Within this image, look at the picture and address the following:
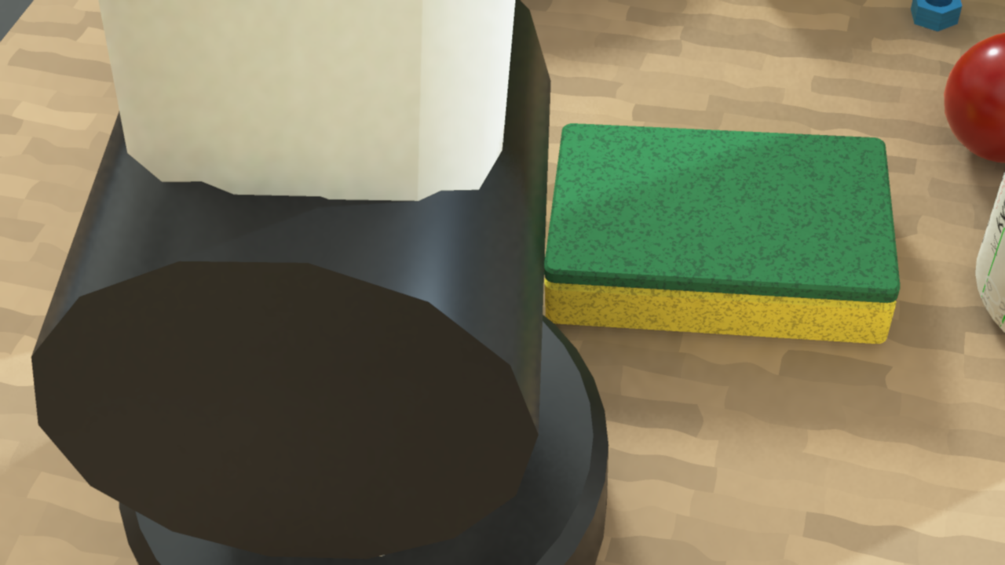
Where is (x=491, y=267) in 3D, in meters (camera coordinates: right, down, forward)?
(-0.002, -0.003, 0.252)

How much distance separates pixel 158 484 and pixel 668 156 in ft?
0.695

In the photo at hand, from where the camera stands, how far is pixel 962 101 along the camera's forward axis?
439 millimetres

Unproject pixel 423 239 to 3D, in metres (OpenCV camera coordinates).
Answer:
(-0.014, -0.008, 0.240)

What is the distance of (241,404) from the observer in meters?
0.256

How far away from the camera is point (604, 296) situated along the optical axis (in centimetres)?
40.4

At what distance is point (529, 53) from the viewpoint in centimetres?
30.5

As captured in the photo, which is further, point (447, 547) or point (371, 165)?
point (447, 547)

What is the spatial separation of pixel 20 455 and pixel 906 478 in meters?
0.252

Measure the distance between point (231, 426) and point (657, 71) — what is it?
11.06 inches

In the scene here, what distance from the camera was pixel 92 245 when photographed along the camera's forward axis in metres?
0.247

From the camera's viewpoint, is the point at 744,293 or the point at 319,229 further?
the point at 744,293

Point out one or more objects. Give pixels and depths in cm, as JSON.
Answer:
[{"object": "nut", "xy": [936, 13], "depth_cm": 50.2}]

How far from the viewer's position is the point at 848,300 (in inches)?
15.56

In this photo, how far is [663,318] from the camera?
1.340 feet

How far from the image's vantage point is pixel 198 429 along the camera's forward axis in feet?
0.862

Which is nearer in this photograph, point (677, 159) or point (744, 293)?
point (744, 293)

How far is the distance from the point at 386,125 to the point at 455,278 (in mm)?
31
